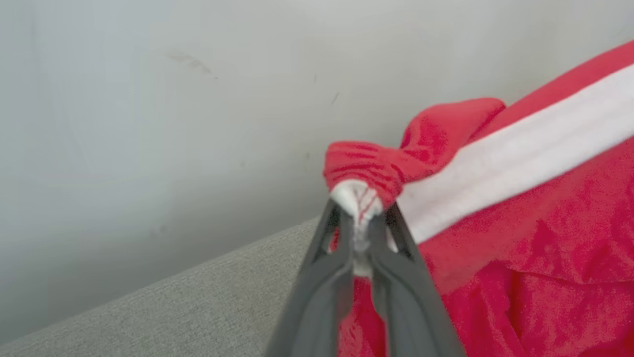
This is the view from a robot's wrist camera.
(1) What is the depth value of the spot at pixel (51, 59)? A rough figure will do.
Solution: Estimated at 28 centimeters.
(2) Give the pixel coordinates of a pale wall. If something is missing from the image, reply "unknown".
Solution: (83, 29)
